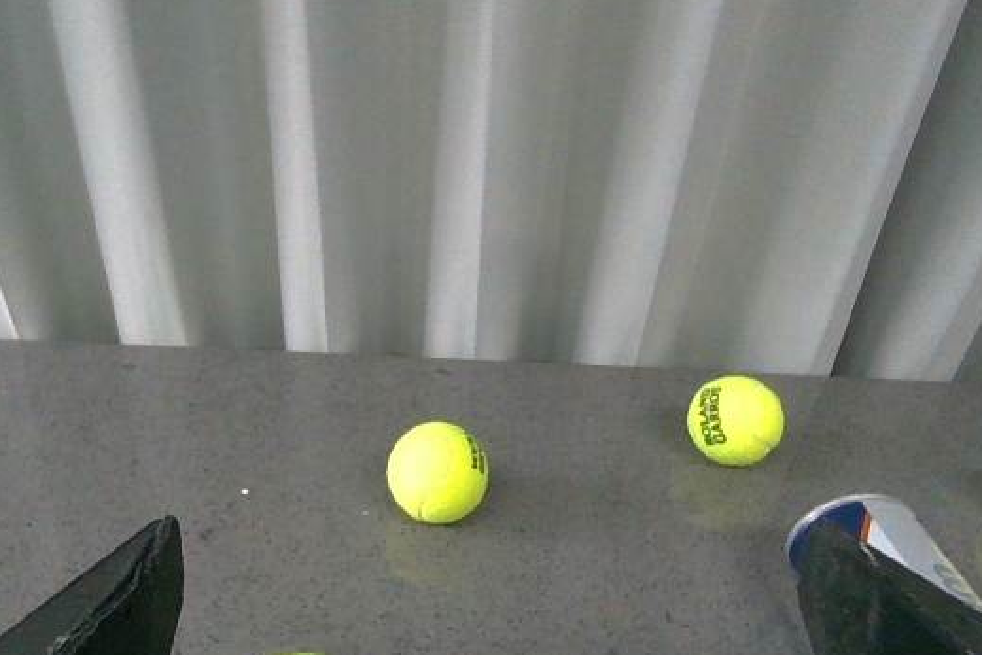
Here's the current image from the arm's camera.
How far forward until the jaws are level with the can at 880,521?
9.2 in

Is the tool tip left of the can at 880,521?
Yes

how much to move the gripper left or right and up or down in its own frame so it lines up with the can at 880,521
Right by 9.4 in, down by 7.5 in

